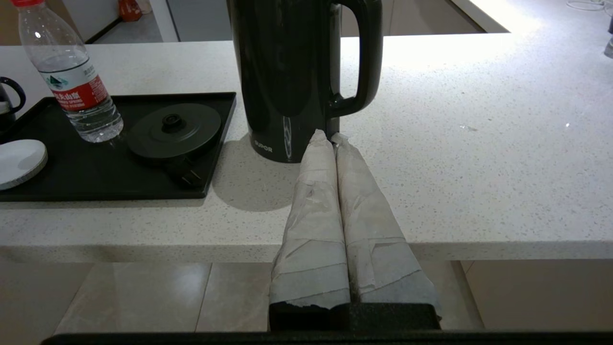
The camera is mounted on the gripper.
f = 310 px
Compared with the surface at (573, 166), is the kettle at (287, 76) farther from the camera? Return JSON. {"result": false}
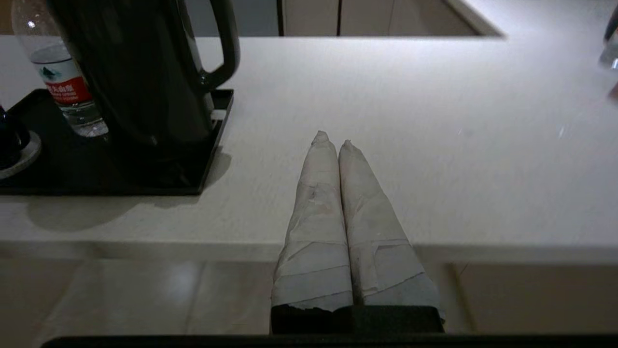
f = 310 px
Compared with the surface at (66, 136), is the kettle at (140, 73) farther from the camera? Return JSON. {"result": false}
